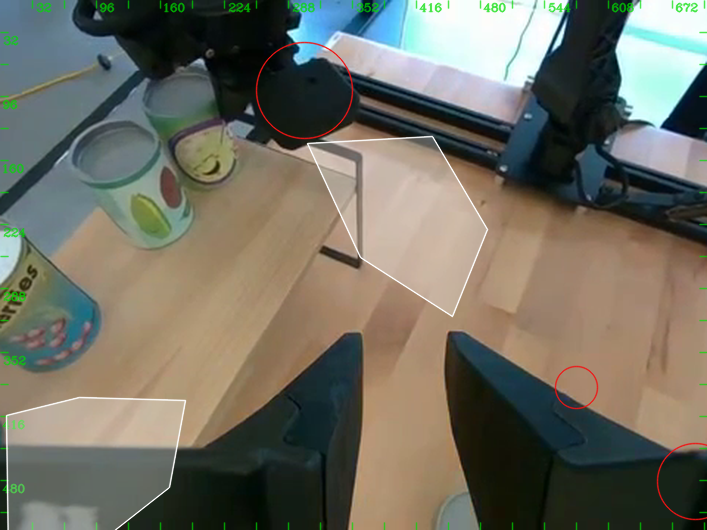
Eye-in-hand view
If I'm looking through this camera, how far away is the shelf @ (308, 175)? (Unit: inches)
17.3 inches
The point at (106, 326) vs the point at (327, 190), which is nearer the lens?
the point at (106, 326)
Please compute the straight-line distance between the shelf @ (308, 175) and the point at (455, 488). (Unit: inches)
12.5 inches
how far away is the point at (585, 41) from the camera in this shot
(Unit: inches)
17.5 inches
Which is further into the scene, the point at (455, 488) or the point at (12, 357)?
the point at (455, 488)
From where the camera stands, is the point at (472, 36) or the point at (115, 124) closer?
the point at (115, 124)
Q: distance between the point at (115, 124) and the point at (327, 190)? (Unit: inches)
6.9 inches
